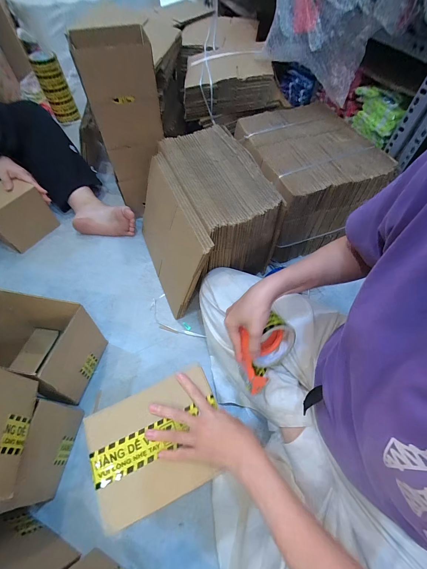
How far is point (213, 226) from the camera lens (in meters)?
0.517

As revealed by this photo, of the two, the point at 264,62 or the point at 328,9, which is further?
the point at 264,62

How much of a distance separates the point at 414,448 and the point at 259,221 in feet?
1.443

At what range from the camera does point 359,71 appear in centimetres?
65.3

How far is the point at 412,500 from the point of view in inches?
8.39

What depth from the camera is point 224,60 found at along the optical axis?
79.7 cm

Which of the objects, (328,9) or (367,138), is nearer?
(328,9)

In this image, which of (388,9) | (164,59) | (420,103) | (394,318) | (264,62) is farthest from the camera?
(264,62)

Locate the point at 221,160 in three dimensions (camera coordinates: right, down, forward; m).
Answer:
(0.018, -0.297, 0.627)

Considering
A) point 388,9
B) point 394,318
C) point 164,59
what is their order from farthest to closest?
point 164,59 → point 388,9 → point 394,318

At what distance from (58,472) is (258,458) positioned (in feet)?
1.307

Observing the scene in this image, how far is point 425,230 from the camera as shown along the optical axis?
235 mm

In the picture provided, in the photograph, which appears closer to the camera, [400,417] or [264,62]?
[400,417]

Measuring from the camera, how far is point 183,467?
371mm

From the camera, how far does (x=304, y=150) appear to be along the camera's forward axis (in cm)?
65.2

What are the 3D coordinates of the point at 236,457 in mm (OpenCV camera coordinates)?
(31, 229, 346)

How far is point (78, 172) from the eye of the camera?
896mm

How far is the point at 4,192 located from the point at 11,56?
0.903m

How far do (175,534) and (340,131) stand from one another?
3.191ft

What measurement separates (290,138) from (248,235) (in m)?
0.312

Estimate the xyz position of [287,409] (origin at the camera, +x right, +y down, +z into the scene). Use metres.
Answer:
(0.136, 0.230, 0.479)

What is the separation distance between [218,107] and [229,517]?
3.236 feet

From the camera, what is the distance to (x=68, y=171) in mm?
882
